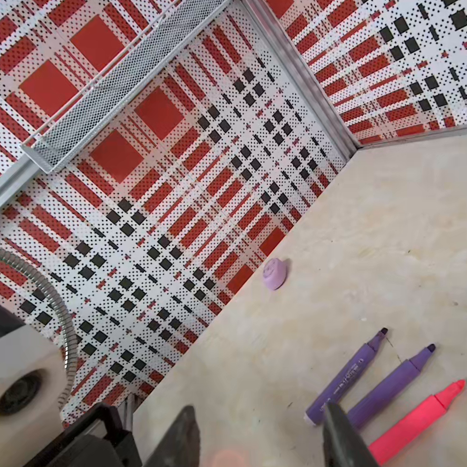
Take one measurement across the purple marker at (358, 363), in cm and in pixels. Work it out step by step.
True size ≈ 12.2 cm
Edges: (308, 421), (387, 330)
Size in pixels = √((387 - 308)² + (421 - 330)²) = 121 px
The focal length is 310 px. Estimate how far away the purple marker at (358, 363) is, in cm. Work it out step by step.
Depth = focal length × true size / size in pixels = 310 × 12.2 / 121 = 31.3 cm
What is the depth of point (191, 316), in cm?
70.0
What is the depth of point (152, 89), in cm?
60.2
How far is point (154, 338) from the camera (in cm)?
67.6
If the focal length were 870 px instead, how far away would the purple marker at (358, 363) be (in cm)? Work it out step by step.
Depth = focal length × true size / size in pixels = 870 × 12.2 / 121 = 87.7 cm
